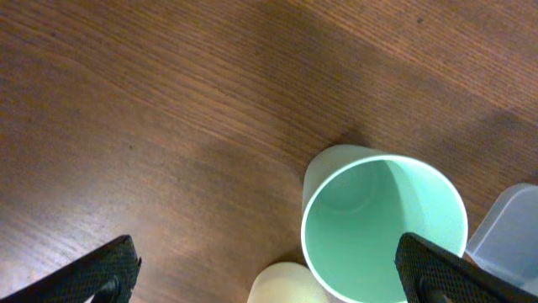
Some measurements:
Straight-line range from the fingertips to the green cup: 133 millimeters.
